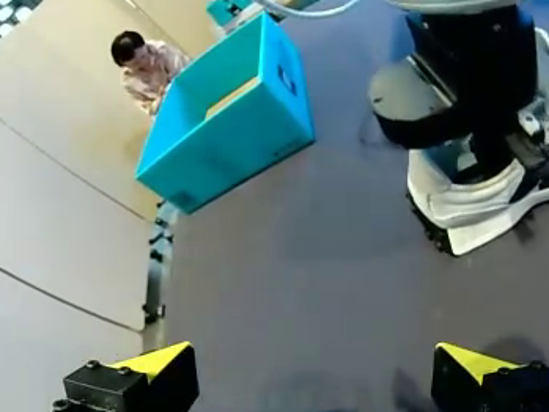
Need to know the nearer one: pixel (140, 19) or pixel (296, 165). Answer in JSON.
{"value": "pixel (296, 165)"}
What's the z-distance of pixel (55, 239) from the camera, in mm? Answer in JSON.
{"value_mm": 1534}
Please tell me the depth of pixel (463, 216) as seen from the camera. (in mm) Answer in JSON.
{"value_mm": 261}
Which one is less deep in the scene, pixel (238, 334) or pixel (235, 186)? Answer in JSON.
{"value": "pixel (238, 334)"}
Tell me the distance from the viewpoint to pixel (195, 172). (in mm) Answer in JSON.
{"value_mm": 569}
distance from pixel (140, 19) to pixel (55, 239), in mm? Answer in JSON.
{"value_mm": 1942}
